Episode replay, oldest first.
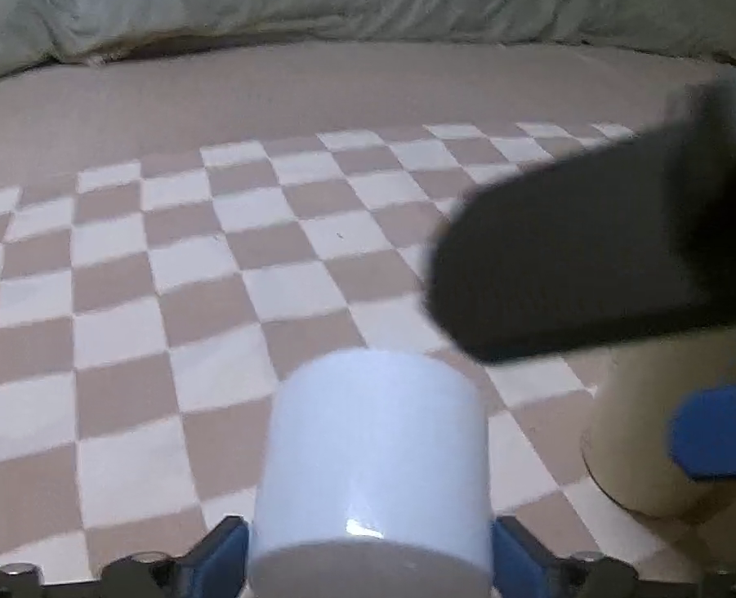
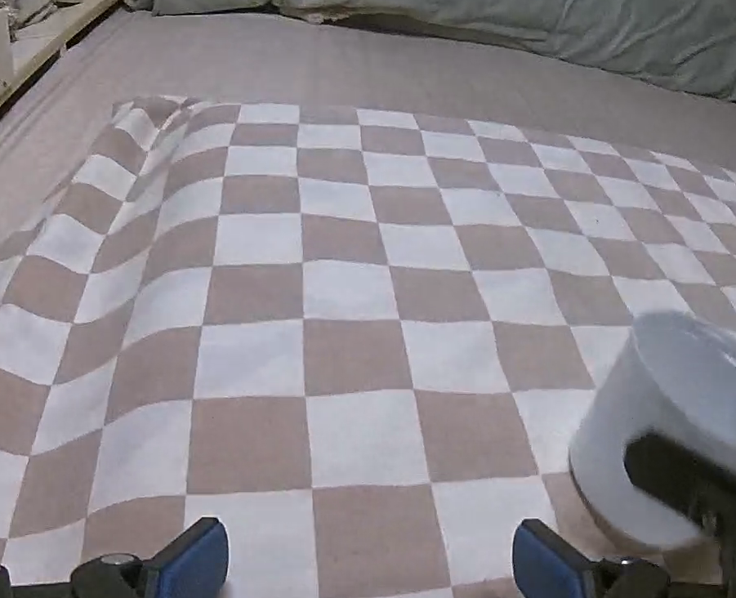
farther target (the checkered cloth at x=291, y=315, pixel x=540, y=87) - Pixel x=540, y=87.
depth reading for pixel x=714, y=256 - 13.9 inches.
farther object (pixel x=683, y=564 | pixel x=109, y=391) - Pixel x=109, y=391.
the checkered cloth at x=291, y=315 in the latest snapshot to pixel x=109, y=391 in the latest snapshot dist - 3.1 inches.
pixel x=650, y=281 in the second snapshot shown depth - 12.3 inches.
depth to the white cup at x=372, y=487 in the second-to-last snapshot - 4.9 inches.
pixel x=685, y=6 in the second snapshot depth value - 38.6 inches.
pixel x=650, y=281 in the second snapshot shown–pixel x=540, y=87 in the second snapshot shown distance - 22.9 inches.
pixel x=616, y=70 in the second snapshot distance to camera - 38.7 inches.
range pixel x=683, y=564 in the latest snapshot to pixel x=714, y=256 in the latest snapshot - 9.5 inches.
